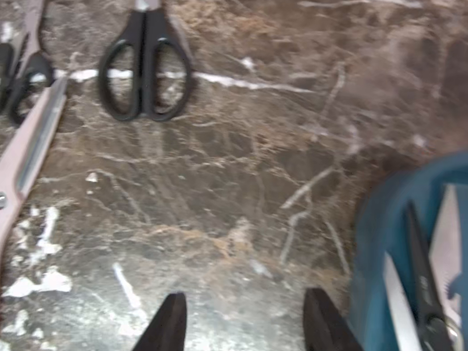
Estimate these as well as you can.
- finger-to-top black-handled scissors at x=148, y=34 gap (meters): 0.173
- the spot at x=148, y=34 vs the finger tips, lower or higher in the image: higher
